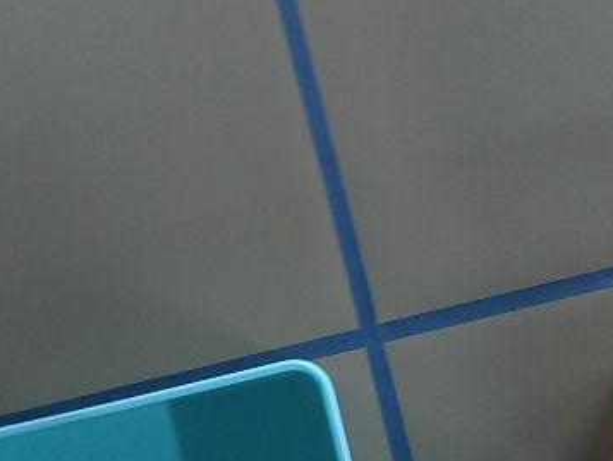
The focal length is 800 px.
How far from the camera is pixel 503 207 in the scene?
1.322 feet

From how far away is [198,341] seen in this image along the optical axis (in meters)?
0.41

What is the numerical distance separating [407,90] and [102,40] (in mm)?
159

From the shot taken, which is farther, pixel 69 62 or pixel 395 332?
pixel 69 62

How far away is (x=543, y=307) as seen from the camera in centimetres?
39.6

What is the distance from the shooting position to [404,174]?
40.8cm

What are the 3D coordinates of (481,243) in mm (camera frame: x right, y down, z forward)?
(89, 6, 402)

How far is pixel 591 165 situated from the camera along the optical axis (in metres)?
0.40

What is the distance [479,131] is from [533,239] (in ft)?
0.20

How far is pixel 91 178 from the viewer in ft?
1.38

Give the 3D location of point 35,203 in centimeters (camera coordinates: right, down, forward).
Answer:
(-13.8, -1.3, 42.0)

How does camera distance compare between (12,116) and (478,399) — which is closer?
(478,399)

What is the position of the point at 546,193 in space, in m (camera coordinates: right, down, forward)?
(0.122, -0.019, 0.402)

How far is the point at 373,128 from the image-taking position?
412 mm

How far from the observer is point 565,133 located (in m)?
0.41

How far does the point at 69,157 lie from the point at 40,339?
9.4 centimetres

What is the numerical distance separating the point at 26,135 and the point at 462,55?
0.23 meters

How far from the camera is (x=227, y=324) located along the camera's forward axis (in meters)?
0.41

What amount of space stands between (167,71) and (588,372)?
0.863ft
